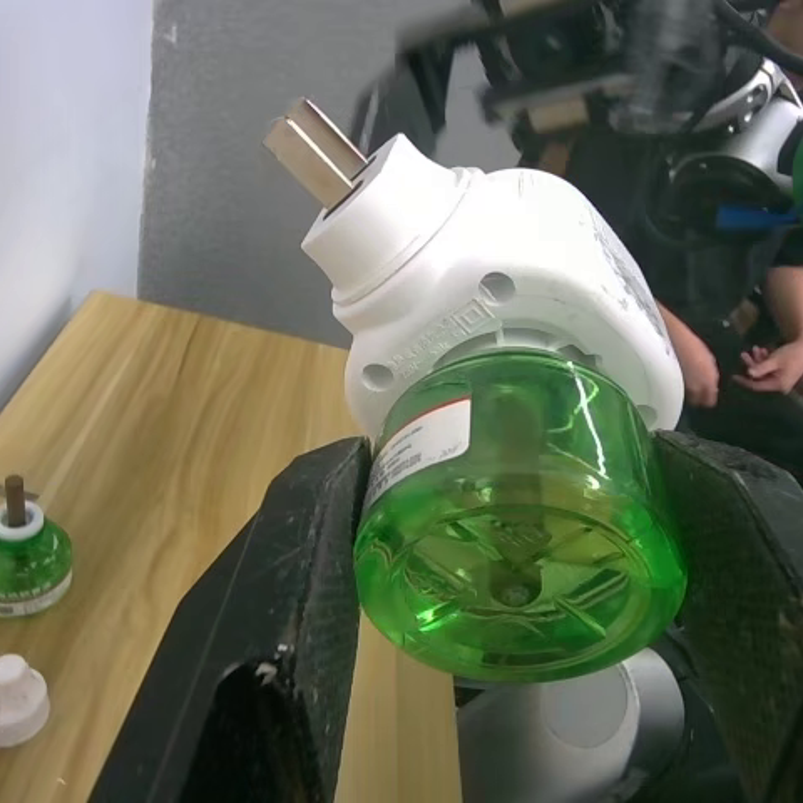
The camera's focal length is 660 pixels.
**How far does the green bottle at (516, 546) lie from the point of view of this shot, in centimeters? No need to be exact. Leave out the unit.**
8

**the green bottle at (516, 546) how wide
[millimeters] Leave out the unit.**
39

